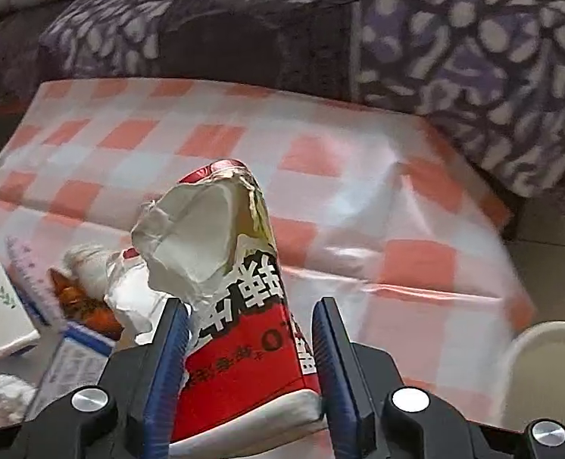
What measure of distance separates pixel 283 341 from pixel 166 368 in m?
0.03

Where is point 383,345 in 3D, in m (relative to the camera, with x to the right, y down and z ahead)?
(0.066, 0.075, 0.294)

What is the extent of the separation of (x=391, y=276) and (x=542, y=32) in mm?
303

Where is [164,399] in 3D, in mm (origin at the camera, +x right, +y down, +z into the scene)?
(-22, 32, 82)

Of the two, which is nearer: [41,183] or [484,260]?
[484,260]

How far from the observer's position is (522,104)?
0.41 meters

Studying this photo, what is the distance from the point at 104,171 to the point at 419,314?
0.34m

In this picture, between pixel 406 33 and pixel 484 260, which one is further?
pixel 406 33

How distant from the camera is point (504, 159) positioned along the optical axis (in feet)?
1.46

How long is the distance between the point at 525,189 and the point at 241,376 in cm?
42.3

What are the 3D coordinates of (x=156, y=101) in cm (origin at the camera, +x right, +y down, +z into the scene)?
(-15.8, -16.1, 55.9)

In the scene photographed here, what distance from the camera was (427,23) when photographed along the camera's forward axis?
0.44m

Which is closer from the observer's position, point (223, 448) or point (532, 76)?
point (223, 448)

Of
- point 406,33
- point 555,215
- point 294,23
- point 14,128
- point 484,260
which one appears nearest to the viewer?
point 484,260

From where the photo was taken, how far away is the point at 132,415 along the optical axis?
7.3 cm

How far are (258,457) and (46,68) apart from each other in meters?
0.69

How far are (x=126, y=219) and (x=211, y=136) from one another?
12.6cm

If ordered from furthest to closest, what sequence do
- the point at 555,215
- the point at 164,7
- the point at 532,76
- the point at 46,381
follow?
the point at 555,215 → the point at 164,7 → the point at 532,76 → the point at 46,381

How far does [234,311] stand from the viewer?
4.38 inches

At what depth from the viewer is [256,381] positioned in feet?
0.33

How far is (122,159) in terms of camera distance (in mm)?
475

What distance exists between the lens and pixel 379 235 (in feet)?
1.17

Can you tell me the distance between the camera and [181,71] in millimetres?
576
